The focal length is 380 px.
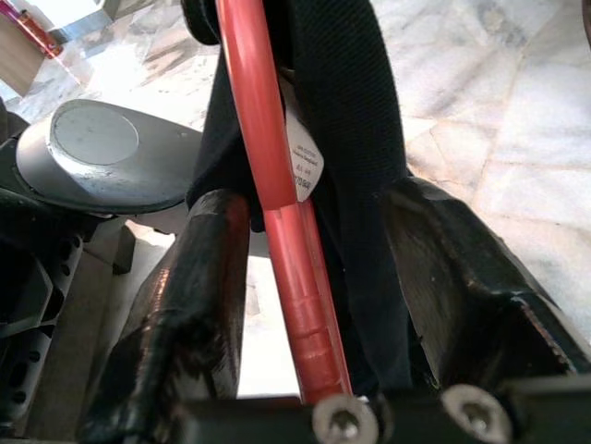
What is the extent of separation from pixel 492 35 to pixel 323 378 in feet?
4.00

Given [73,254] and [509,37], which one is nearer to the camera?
[73,254]

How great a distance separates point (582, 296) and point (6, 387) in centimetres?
89.7

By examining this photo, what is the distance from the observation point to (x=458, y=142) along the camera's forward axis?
3.061 feet

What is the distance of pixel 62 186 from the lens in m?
0.25

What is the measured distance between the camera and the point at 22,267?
8.81 inches

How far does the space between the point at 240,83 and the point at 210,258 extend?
0.04 m

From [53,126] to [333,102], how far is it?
0.24 metres

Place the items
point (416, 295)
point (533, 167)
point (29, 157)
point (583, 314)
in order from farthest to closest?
point (533, 167), point (583, 314), point (29, 157), point (416, 295)

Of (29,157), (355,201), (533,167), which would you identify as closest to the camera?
(355,201)

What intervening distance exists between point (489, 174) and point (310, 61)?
93.6cm

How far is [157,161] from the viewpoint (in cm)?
27.5

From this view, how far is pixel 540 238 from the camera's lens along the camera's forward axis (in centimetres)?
81.6

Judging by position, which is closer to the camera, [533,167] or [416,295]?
[416,295]

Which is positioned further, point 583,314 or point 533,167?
point 533,167

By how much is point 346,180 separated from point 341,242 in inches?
1.03

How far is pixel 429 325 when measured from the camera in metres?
0.07

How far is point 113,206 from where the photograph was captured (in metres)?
0.26

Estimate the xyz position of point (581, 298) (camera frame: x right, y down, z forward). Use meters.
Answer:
(0.561, 0.161, 0.729)

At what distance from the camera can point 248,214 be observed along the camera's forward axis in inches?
3.64

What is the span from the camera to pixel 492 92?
0.95 m

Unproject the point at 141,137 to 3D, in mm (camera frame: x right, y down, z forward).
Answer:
(-115, -59, 279)

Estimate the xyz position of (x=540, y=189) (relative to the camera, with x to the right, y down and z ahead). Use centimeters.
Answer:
(56.9, -6.3, 86.2)
